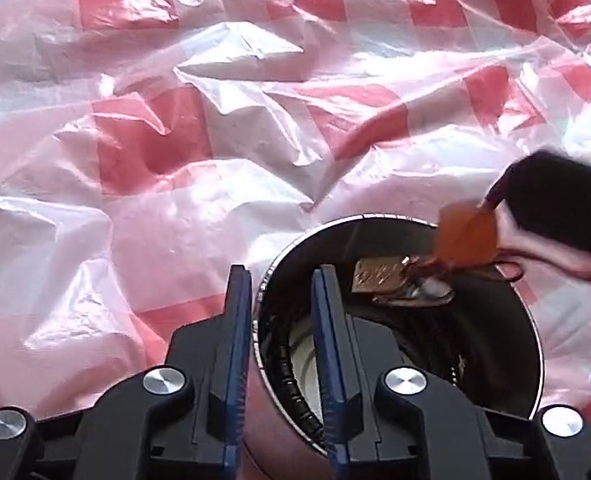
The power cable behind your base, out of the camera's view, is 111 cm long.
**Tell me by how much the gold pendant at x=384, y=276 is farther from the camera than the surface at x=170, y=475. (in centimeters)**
12.0 cm.

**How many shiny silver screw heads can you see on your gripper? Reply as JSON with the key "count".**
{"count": 4}

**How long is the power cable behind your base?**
The power cable behind my base is 111 cm long.

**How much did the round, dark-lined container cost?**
Can't tell from the photo

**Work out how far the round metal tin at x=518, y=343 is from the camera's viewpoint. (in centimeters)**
17.0 cm.

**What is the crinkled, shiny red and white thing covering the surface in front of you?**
A plastic sheet

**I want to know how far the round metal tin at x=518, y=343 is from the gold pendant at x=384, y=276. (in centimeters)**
5.6 cm.

